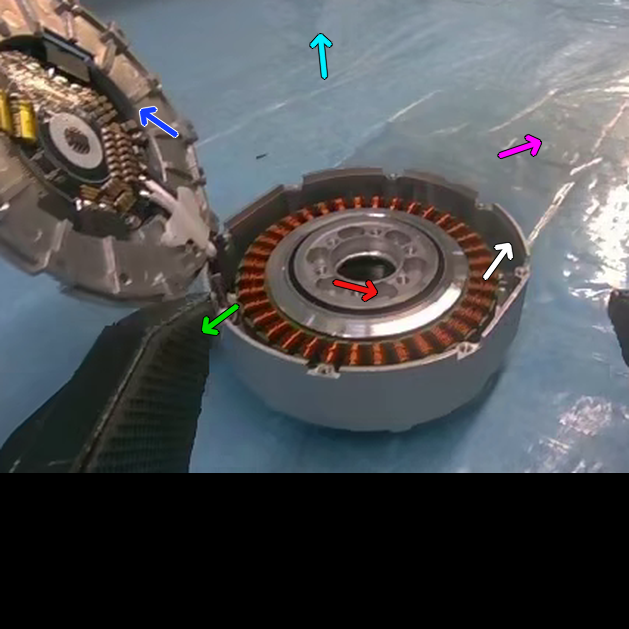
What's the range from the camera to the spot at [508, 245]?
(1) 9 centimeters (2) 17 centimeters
(2)
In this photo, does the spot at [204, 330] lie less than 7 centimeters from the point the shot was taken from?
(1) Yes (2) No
(2)
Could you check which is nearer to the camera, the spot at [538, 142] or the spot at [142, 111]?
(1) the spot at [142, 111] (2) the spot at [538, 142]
(1)
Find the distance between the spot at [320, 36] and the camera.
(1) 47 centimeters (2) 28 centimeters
(1)
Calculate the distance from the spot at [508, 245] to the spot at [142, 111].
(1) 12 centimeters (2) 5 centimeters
(1)
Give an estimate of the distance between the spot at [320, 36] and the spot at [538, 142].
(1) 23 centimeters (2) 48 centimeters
(1)
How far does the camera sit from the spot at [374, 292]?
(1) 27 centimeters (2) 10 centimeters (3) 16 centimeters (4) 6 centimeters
(3)
